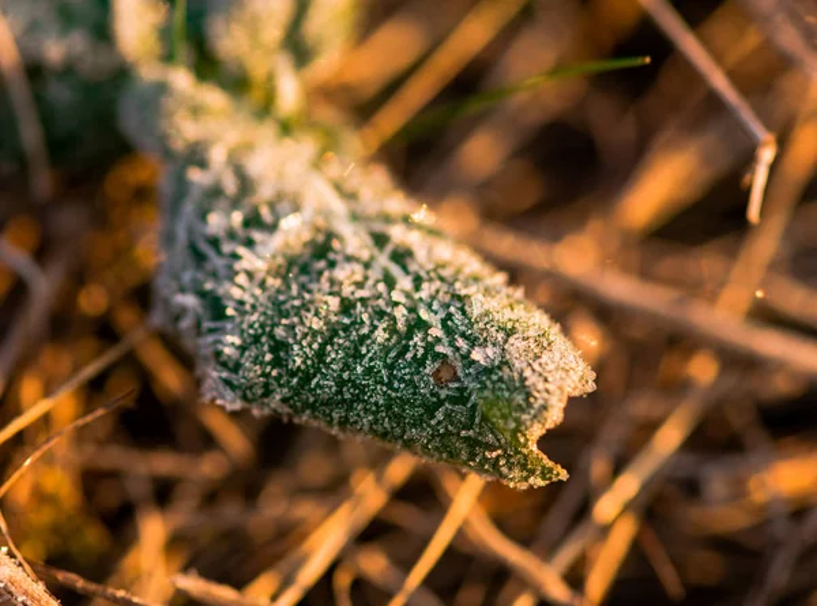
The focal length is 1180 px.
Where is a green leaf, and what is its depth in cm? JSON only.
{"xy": [504, 93], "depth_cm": 9.2}
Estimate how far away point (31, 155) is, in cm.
10.2
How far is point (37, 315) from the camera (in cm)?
10.3
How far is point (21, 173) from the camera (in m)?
0.11
